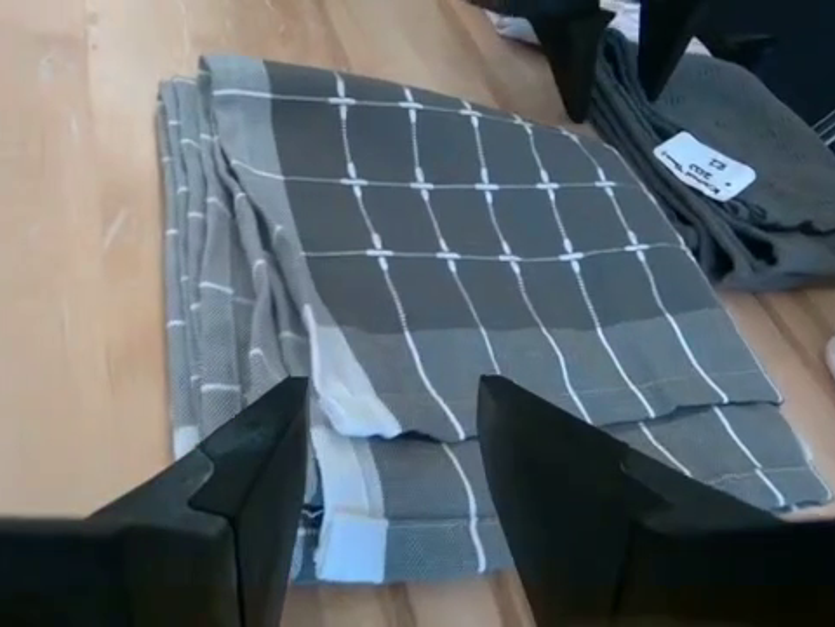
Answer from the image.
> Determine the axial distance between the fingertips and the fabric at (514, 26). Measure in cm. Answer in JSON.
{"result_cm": 33.5}
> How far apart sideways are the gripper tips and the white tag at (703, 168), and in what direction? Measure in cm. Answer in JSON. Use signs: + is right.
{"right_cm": 19.2}
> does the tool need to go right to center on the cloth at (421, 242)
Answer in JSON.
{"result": true}
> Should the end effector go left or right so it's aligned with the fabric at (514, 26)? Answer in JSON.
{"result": "right"}
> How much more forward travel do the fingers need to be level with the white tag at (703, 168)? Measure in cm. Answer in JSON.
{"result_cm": 23.3}
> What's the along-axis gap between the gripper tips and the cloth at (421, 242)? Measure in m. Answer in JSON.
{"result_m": 0.118}
